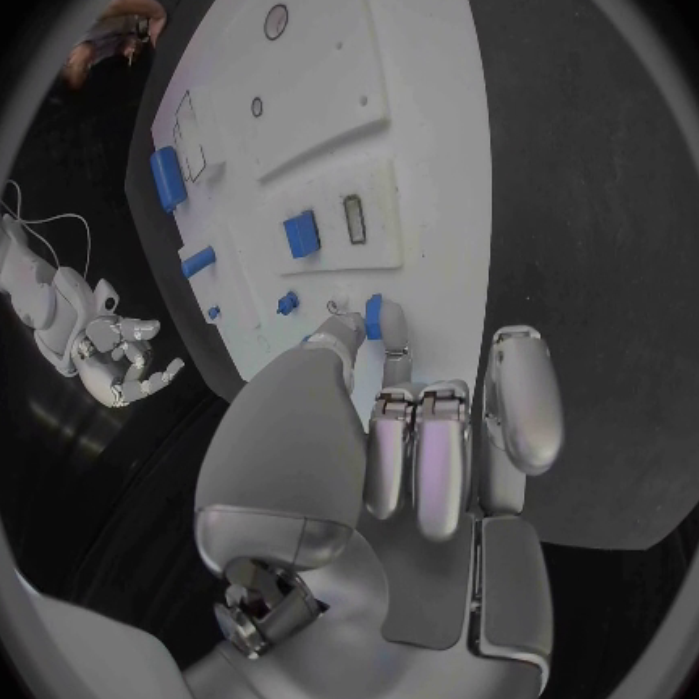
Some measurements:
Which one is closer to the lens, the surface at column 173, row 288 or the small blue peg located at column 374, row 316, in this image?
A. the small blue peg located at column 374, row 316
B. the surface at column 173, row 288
A
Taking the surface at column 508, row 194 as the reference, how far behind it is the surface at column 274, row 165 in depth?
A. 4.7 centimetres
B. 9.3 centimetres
A
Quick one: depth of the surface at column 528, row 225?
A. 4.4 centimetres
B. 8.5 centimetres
B
